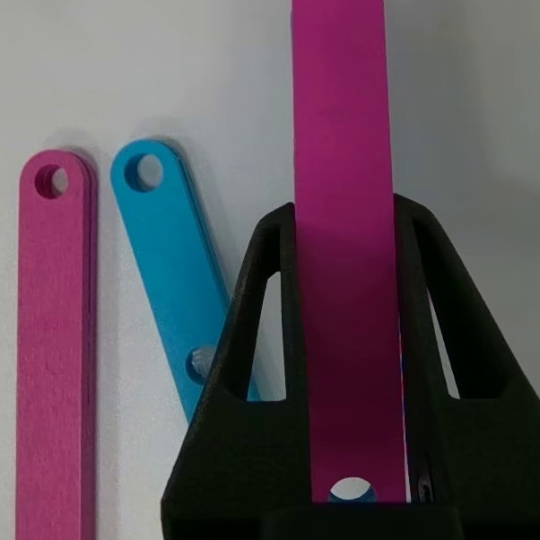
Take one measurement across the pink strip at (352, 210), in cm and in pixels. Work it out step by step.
True span ~ 2.1 cm
Edges: (294, 213), (394, 208)
Span in pixels = sqrt((394 - 294)**2 + (213 - 208)**2) = 100 px
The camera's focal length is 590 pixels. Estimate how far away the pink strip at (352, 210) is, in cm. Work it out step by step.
Distance from the camera = focal length * true span / span in pixels = 590 * 2.1 / 100 = 12.4 cm
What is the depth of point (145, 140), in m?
0.147
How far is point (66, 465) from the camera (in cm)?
14.6
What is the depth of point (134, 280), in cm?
15.3
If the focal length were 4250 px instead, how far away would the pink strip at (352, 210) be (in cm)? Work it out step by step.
Distance from the camera = focal length * true span / span in pixels = 4250 * 2.1 / 100 = 89.2 cm
